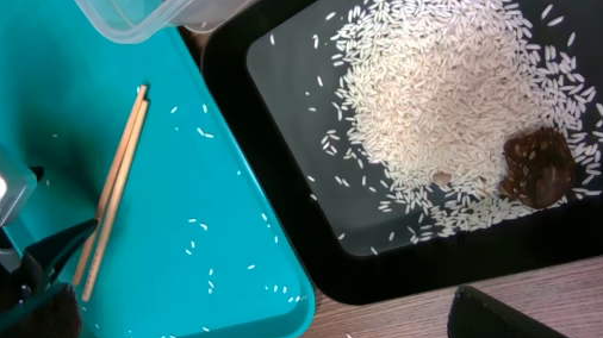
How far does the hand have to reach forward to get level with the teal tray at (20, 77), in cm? 27
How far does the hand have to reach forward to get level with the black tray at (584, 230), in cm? 10
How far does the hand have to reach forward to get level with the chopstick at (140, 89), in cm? 22
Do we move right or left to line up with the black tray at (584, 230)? right
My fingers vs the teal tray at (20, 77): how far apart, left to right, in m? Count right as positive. -0.22
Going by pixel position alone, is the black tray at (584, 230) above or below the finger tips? Above
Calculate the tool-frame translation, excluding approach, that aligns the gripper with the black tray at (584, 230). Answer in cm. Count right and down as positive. (17, 5)
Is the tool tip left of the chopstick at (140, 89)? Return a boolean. False
